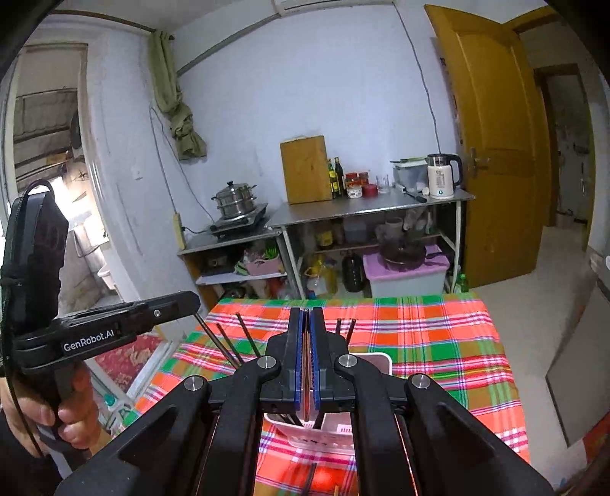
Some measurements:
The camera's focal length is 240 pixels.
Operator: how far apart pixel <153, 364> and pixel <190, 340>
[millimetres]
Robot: 1070
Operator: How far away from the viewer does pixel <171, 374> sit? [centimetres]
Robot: 44.9
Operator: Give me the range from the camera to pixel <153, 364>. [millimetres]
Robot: 1207
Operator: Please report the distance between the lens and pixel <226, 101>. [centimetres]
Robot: 139.9
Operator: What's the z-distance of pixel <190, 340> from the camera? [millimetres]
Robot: 557
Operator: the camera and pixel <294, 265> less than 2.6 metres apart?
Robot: Yes.
